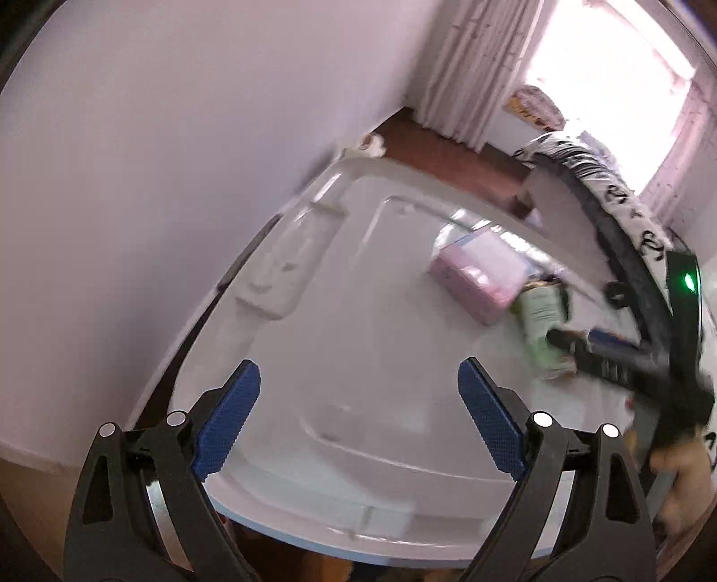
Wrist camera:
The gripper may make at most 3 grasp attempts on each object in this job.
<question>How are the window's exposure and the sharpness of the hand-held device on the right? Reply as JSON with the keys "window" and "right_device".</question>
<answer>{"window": "overexposed", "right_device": "blurry"}</answer>
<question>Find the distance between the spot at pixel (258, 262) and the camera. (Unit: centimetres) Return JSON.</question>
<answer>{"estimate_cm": 24.9}</answer>
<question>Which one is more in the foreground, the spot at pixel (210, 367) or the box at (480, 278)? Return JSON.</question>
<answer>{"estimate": "spot at pixel (210, 367)"}</answer>
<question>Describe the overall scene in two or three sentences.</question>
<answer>A pale, glossy tabletop with moulded ridges stands beside a plain light wall, with a pink box and a green-and-white item near its right side. Two black gripper fingers with blue pads reach in from the bottom, and another dark device is held by a hand at the right. A bright window with curtains is in the background.</answer>
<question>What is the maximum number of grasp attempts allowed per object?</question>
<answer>At most 3 grasp attempts are allowed per object.</answer>
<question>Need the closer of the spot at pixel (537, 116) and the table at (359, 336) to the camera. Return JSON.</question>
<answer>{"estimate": "table at (359, 336)"}</answer>
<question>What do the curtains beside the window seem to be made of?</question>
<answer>Fabric</answer>
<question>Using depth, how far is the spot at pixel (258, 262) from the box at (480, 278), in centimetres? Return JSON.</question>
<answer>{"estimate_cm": 22.0}</answer>
